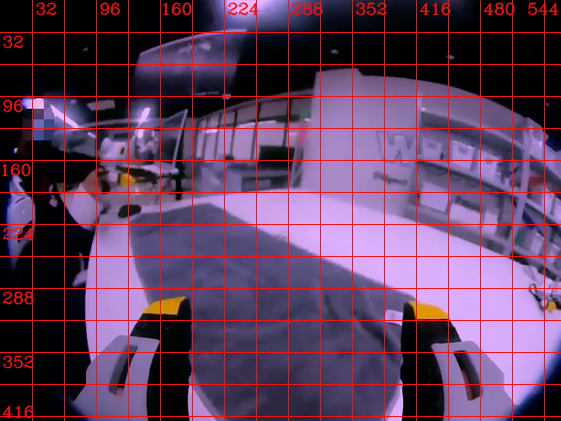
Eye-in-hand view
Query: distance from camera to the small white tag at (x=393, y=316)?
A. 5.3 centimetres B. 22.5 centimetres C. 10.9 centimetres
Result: B. 22.5 centimetres
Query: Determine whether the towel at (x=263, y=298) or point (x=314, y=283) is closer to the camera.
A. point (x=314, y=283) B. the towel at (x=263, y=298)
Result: B. the towel at (x=263, y=298)
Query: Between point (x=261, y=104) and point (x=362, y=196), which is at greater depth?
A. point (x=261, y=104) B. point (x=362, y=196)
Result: A. point (x=261, y=104)
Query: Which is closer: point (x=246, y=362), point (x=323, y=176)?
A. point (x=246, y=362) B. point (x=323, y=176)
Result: A. point (x=246, y=362)
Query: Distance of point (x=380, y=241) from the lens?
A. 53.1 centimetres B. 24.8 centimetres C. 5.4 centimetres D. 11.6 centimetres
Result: A. 53.1 centimetres
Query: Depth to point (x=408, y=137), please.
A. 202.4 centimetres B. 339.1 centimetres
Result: A. 202.4 centimetres
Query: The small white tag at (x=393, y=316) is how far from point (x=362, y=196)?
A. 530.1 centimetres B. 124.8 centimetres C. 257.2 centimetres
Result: C. 257.2 centimetres
